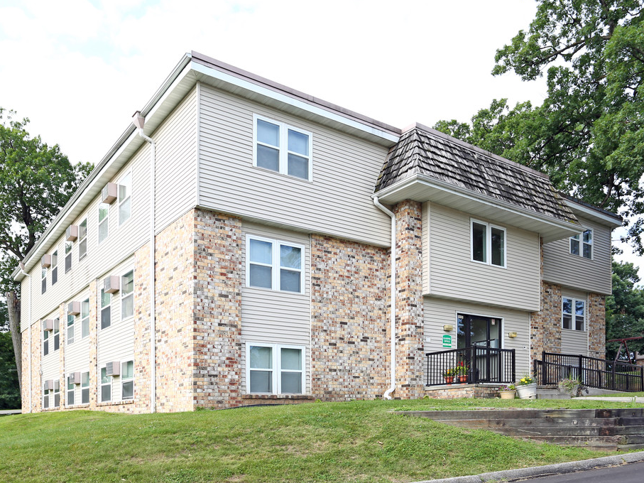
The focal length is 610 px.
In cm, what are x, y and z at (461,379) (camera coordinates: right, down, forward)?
(340, 336, 1504)

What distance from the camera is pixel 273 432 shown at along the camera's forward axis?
894cm

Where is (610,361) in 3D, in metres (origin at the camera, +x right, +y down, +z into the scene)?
(8.85, 3.69, 19.08)

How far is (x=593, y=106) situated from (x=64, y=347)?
22651 mm

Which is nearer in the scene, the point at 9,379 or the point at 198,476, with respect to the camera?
the point at 198,476

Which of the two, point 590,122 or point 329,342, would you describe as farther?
point 590,122

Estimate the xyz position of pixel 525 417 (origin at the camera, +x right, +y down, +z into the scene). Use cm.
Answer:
(332, 286, 1011)

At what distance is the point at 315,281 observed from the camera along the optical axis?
14.4 m

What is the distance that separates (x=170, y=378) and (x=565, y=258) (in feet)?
47.2

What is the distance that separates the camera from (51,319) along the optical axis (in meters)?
23.4

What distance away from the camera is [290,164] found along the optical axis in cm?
1446

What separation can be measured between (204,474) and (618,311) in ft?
148

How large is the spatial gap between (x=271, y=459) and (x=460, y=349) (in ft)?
26.0

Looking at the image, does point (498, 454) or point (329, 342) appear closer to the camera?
point (498, 454)

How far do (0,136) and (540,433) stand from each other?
1284 inches

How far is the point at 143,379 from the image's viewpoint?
14351mm

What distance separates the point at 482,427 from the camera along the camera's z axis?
1009 centimetres

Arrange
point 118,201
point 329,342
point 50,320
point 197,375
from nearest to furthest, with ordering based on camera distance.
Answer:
point 197,375 → point 329,342 → point 118,201 → point 50,320

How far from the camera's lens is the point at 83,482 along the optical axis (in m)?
7.06

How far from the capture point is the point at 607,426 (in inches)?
386

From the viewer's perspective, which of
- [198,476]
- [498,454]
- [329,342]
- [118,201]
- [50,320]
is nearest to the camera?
[198,476]

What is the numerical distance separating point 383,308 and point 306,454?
7540 millimetres

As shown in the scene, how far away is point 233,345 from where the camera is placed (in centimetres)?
1277
